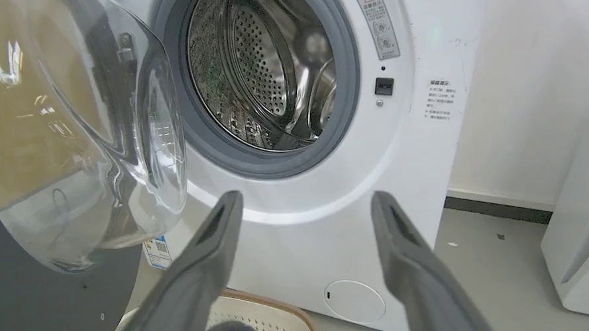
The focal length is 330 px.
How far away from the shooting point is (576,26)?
68.8 cm

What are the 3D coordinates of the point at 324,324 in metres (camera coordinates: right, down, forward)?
(0.062, 0.321, 0.639)

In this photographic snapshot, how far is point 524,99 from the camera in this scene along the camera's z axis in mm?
778

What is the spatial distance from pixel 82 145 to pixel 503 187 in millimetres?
982

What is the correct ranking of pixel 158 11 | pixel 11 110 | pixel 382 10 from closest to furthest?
pixel 11 110, pixel 382 10, pixel 158 11

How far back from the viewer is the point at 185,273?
0.259 feet

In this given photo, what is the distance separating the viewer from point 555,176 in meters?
0.822

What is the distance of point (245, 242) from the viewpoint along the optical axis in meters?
0.605

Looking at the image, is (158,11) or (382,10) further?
(158,11)

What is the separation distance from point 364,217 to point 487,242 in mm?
554

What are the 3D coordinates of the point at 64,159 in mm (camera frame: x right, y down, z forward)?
(-160, -4, 229)

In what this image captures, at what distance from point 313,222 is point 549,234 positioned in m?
0.615

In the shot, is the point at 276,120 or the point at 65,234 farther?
the point at 276,120

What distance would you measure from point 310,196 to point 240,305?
0.714 ft

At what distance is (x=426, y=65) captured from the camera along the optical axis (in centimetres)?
37.2

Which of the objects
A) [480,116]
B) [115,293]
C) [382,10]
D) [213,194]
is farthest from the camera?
[480,116]

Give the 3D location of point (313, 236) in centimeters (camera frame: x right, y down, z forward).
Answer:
(3.3, 12.1, 54.7)

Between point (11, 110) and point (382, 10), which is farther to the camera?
point (382, 10)

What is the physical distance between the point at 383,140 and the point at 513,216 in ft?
2.351

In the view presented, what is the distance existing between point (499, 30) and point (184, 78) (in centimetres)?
70.0

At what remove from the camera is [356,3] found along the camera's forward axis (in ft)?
1.278

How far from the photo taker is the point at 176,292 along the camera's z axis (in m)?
0.074

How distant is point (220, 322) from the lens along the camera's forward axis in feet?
1.820
